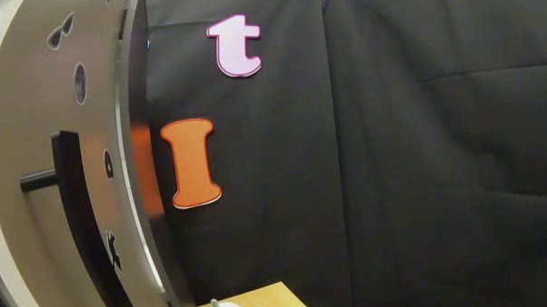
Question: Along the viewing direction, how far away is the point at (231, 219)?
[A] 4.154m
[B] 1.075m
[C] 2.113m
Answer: [B]

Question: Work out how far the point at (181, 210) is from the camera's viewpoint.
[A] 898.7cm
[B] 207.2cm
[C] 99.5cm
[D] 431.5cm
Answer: [C]

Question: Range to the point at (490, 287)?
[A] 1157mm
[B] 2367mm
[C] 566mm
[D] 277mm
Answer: [C]

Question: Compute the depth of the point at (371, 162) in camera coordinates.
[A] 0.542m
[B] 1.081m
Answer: [B]

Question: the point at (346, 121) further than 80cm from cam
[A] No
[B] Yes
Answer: [B]

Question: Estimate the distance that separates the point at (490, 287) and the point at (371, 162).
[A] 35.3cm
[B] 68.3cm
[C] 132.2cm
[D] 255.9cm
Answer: [B]

